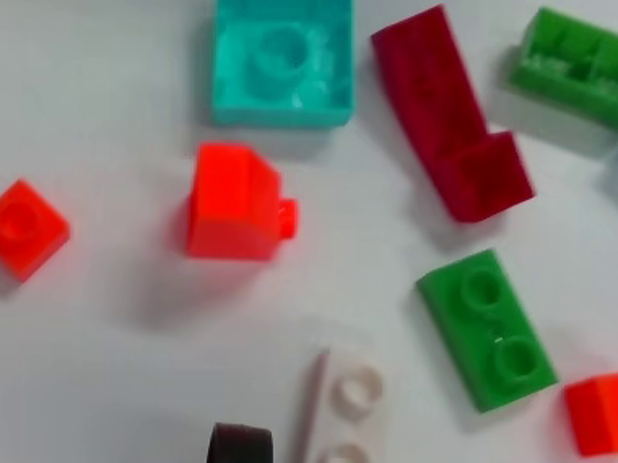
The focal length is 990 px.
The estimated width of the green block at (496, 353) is 17 millimeters.
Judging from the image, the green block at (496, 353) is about 30 millimeters long.
